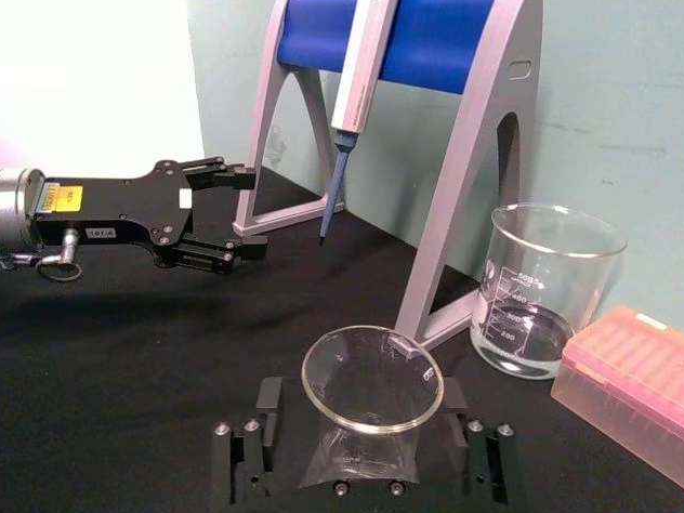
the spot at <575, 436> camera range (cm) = 29
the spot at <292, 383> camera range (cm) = 32
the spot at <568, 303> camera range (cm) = 30
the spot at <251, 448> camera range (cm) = 13
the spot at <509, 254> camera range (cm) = 31
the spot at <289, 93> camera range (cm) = 67
